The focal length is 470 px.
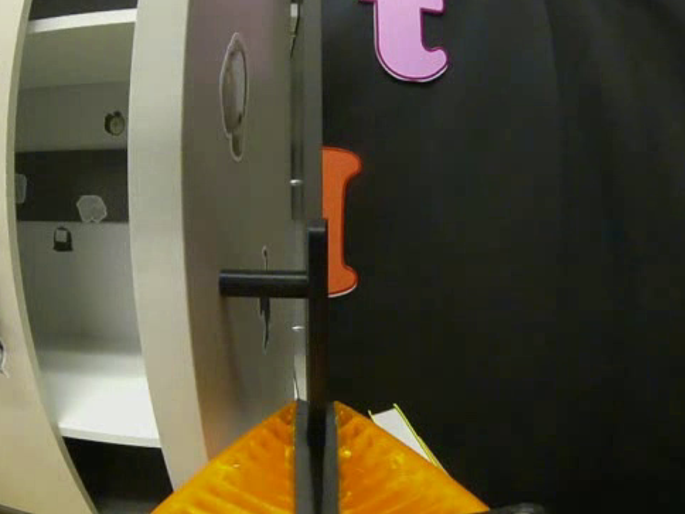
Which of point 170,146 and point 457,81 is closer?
point 170,146

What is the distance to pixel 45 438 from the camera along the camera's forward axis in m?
0.268

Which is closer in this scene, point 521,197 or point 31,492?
point 31,492

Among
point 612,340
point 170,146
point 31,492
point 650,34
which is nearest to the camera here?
point 170,146

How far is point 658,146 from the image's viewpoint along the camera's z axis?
67.1 centimetres

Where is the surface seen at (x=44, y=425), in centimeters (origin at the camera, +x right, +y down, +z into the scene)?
(-21.7, 15.4, 26.6)

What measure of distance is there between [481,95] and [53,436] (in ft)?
2.999

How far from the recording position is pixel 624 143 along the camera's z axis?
75.2 cm

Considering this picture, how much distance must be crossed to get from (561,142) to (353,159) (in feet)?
1.598

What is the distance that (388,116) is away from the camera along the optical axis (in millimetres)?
788

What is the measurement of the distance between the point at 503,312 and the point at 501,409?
28.7cm

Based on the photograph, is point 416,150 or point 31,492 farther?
point 416,150

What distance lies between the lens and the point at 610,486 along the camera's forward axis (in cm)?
72.9

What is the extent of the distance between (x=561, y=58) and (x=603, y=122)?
0.737ft

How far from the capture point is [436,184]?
834 mm

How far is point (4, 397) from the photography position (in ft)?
0.840

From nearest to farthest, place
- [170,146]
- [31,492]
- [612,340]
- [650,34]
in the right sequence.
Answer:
[170,146] → [31,492] → [650,34] → [612,340]

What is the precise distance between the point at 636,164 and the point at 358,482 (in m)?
0.887

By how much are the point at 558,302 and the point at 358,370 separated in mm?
486

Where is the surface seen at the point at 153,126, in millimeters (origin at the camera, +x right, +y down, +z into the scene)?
(-45, -34, 97)

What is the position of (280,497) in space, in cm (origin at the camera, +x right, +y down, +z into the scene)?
(-1.3, 6.6, 9.3)

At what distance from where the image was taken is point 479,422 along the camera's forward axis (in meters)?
0.971

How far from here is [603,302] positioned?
830mm
